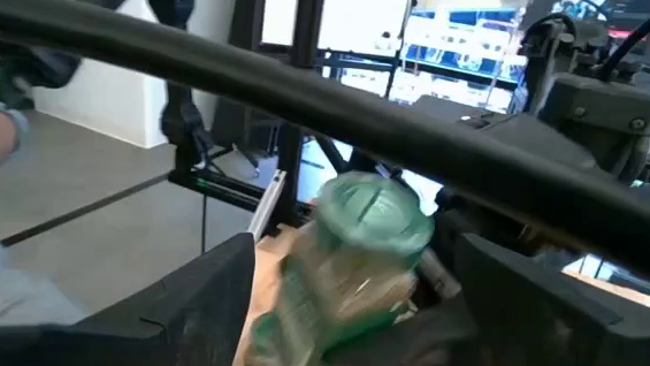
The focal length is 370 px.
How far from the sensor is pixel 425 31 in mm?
3270

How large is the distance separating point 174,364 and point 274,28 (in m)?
2.798

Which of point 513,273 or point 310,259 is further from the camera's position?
point 310,259

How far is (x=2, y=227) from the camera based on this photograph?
1.820 m

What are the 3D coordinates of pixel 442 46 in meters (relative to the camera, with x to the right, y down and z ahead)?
(1.027, -1.193, 3.271)

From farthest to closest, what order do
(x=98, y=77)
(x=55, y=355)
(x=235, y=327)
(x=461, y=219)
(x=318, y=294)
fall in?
1. (x=98, y=77)
2. (x=461, y=219)
3. (x=318, y=294)
4. (x=235, y=327)
5. (x=55, y=355)

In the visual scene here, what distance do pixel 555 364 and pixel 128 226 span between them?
2257 mm

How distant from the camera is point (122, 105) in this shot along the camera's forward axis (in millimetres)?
2915

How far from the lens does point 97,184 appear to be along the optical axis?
92.26 inches

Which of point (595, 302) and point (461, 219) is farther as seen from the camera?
point (461, 219)

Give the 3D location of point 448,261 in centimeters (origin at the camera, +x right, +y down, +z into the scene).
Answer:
(6.5, 4.2, 19.7)

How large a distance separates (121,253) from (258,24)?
1.613 metres

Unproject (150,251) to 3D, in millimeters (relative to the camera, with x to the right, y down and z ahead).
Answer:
(-879, 345, 1861)

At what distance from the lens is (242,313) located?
94 mm

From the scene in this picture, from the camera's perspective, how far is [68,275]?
161.6 cm

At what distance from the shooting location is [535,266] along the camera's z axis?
0.082m

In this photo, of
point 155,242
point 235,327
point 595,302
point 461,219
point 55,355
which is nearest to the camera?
point 55,355

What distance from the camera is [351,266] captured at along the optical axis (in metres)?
0.129

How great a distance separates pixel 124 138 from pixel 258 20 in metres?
1.519

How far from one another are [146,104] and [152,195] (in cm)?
88.4

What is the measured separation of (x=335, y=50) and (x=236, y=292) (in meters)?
3.348

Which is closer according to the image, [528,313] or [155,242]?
[528,313]

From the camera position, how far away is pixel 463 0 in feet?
10.171
